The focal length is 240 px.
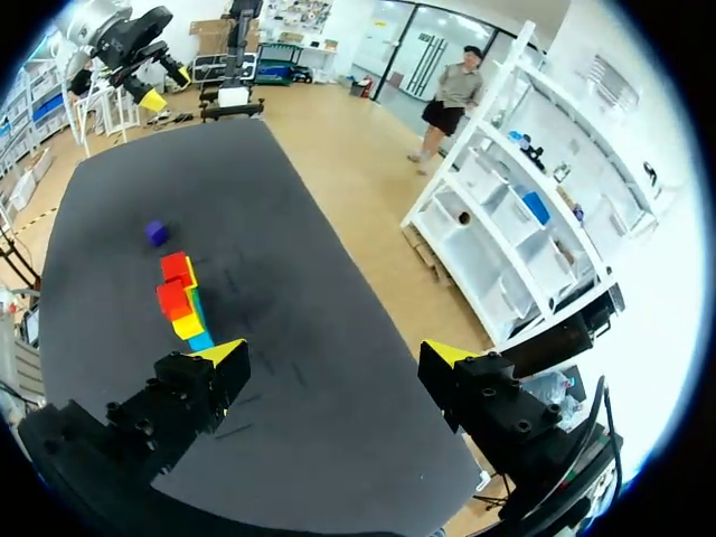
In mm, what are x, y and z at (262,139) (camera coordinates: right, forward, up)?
(-231, 590, 350)

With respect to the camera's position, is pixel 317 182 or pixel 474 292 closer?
pixel 474 292

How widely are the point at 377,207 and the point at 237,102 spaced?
167.8cm

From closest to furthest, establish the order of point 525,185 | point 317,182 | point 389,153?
1. point 525,185
2. point 317,182
3. point 389,153

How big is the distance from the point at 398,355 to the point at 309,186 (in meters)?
1.501

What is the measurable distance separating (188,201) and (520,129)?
1.811 m

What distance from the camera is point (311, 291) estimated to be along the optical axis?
0.384 m

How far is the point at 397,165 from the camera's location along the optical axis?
2249mm

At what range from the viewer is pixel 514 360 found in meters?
1.235

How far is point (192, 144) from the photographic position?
0.499 meters

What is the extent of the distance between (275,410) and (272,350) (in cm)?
8.7

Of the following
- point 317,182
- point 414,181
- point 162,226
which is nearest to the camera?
point 162,226

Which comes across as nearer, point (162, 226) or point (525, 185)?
point (162, 226)

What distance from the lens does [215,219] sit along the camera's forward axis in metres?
0.399

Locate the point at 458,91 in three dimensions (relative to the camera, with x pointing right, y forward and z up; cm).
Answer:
(100.3, 147.6, 147.3)

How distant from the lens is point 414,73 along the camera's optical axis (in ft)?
8.467

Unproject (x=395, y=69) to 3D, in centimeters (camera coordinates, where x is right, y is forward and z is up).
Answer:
(84.0, 278.0, 303.4)

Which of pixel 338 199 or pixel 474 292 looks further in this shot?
pixel 338 199

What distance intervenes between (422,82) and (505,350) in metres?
3.486

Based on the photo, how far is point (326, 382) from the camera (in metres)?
0.308

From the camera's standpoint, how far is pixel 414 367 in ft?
1.177

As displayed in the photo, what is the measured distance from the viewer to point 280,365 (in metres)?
0.302

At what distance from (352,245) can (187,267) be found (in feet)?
4.180
